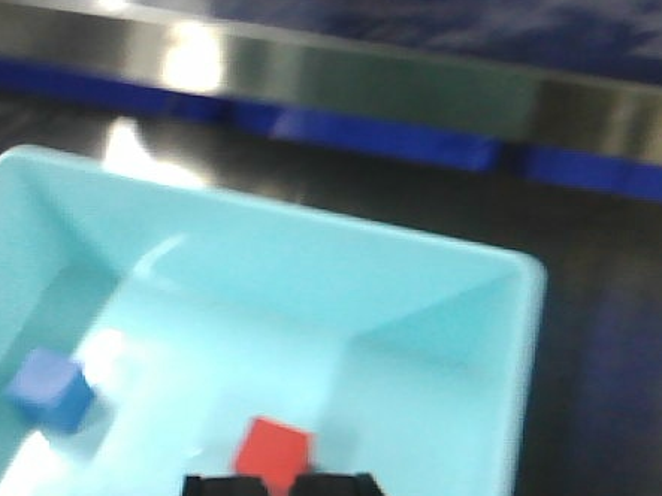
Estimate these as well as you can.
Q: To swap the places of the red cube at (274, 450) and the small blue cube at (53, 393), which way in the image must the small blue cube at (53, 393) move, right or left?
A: right
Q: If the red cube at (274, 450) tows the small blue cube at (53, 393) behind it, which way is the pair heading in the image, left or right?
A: right
